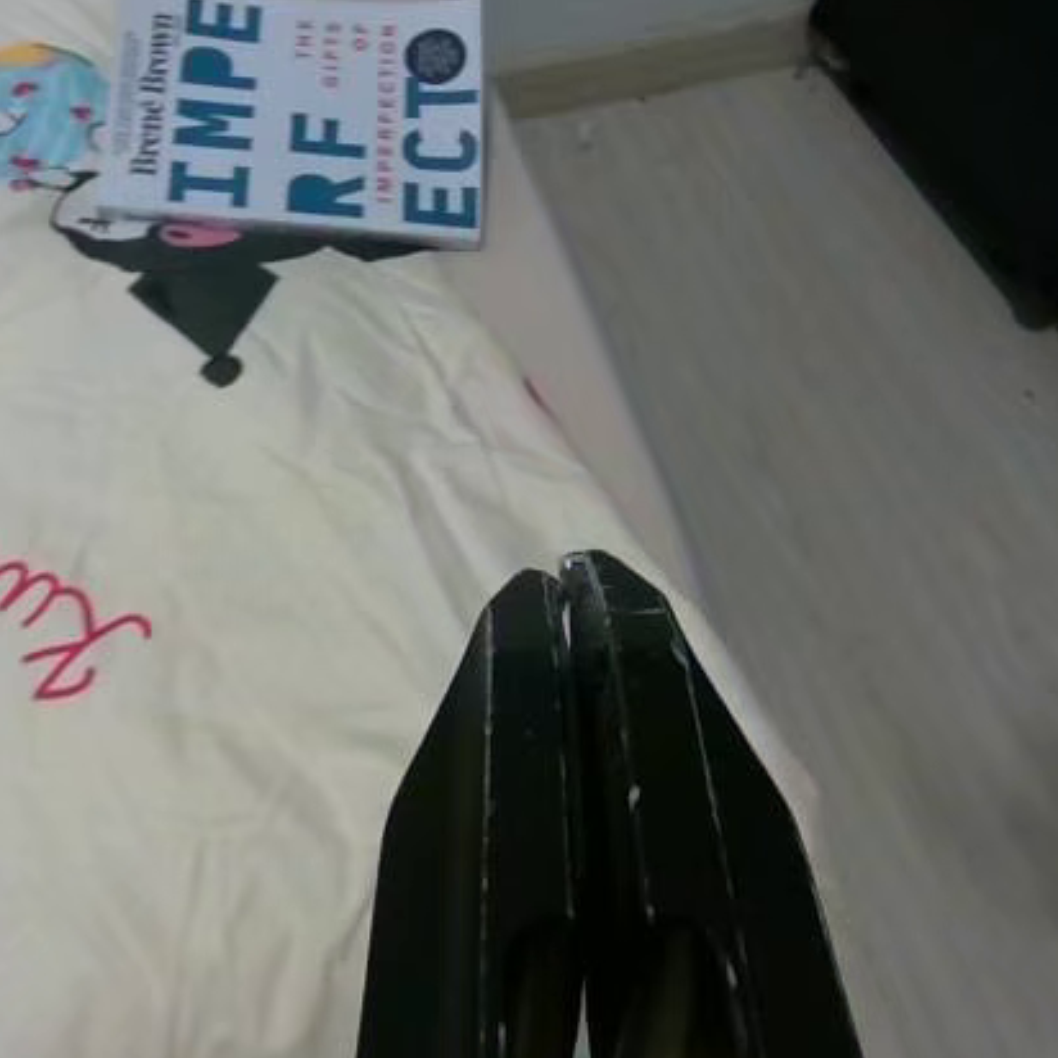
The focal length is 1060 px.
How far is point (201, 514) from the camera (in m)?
0.42
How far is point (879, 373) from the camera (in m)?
1.01
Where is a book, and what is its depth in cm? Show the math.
Position in the image: (304, 109)
Edge pixels: (111, 99), (485, 125)
Span in pixels = √((485 − 111)² + (125 − 99)²) = 375 px
Real span ≈ 19.5 cm
Distance = focal length × real span ÷ span in pixels = 1060 × 19.5 ÷ 375 = 55.1 cm
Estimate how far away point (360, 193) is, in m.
0.55
